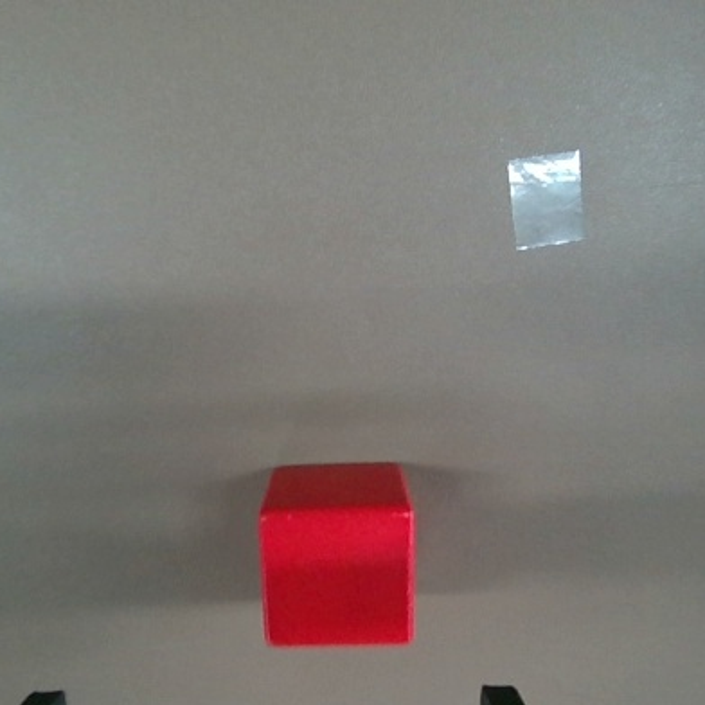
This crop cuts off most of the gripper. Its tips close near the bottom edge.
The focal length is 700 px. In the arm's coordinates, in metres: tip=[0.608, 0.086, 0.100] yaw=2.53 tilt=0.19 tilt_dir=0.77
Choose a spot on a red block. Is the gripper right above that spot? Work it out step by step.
Red block: pixel (339, 538)
Going straight down, the gripper lands at: (296, 580)
Offset right in the image ≈ 0.013 m
Offset up in the image ≈ 0.014 m
Image right, in the arm's axes = (cos(yaw), sin(yaw)) = (cos(2.53), sin(2.53)) = (-0.819, 0.574)
Image up, in the arm's axes = (-sin(yaw), cos(yaw)) = (-0.574, -0.819)
Move = offset right * image right + offset up * image up = 0.013 * (-0.819, 0.574) + 0.014 * (-0.574, -0.819) = (-0.019, -0.004) m
Target = tip + move = (0.608, 0.086) + (-0.019, -0.004) = (0.589, 0.082) m
Distance to move = sqrt((-0.019)^2 + (-0.004)^2) = 0.019 m
Lined up (within 0.02 m)? 0.019 < 0.02, so yes
